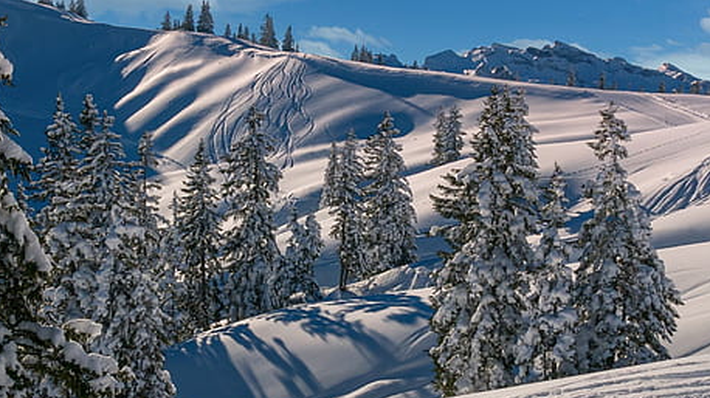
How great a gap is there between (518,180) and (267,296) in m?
25.6

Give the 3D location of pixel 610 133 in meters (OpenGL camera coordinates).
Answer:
(8.01, 2.03, -22.47)

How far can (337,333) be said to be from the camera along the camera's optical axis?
3468cm

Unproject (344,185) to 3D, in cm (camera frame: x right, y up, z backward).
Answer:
(-77, 99, -5107)

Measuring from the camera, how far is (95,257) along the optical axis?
900 inches

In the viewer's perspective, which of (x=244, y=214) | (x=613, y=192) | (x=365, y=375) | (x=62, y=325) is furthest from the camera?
(x=244, y=214)

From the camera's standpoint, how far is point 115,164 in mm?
26838

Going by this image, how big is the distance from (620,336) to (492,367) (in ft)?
13.2

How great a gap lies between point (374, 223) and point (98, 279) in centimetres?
3213

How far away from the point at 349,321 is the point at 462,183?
588 inches

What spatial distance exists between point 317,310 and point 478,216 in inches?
684

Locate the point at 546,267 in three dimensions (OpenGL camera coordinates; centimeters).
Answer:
(577, -207, -2135)

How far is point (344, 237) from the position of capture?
5187 centimetres

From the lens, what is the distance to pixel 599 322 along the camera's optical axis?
72.9 feet

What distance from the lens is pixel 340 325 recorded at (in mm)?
35417

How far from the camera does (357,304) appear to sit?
38.2 m

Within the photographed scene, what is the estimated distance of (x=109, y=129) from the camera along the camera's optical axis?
2843cm

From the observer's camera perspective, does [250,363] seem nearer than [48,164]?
No

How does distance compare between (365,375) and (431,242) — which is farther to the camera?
(431,242)

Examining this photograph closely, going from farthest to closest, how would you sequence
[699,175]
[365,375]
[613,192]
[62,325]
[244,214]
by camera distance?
[699,175], [244,214], [365,375], [613,192], [62,325]

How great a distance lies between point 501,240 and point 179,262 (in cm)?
2919

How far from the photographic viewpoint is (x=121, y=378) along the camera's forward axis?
24.4 feet

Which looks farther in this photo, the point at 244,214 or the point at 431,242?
the point at 431,242
